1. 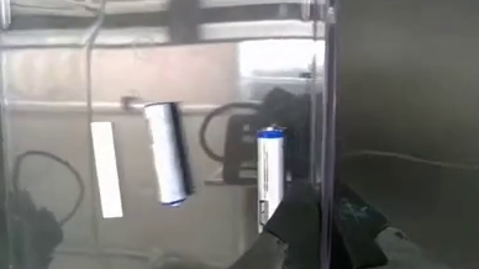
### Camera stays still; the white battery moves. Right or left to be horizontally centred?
right

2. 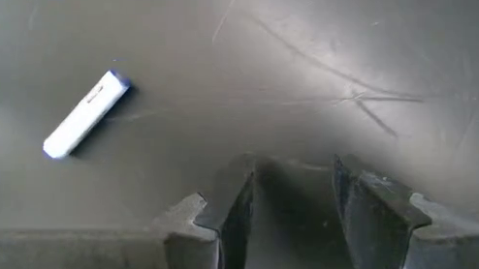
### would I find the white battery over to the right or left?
left

